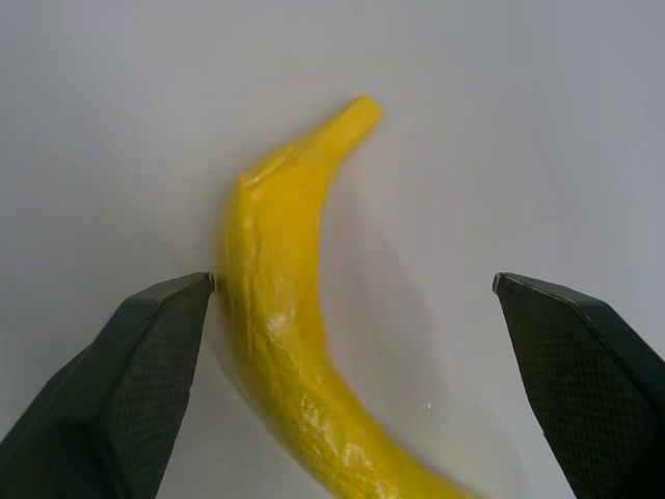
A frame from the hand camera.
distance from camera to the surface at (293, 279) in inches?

3.4

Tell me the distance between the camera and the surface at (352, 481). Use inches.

3.5

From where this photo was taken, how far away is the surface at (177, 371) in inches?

3.0

